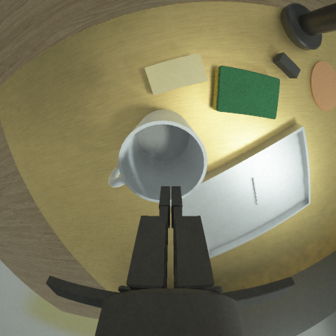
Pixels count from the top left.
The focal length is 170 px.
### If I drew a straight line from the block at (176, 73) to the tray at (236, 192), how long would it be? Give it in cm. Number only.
21.9

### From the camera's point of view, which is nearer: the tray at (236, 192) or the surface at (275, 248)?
tray at (236, 192)

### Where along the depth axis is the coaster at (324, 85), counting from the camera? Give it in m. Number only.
0.194

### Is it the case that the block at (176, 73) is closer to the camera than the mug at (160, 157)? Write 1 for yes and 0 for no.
1

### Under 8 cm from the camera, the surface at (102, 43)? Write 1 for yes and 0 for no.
0

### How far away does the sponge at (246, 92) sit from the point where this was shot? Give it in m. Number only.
0.194

